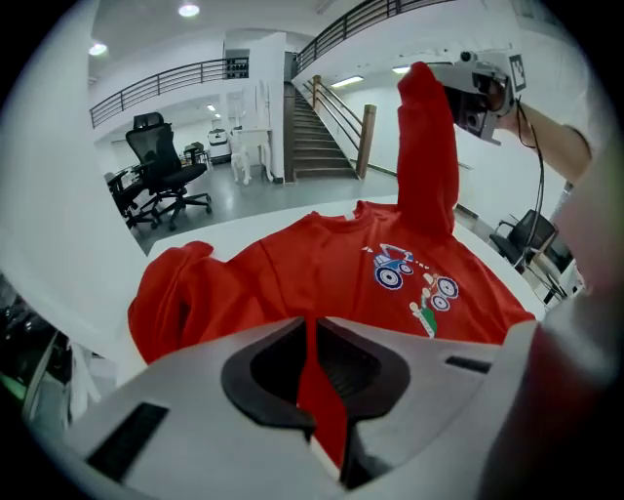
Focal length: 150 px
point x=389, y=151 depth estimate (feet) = 9.4
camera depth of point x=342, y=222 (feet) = 0.9
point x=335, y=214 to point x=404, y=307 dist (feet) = 0.8
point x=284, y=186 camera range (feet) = 6.4
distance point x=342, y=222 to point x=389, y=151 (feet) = 12.6
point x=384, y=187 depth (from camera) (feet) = 7.3
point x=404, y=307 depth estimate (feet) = 0.5
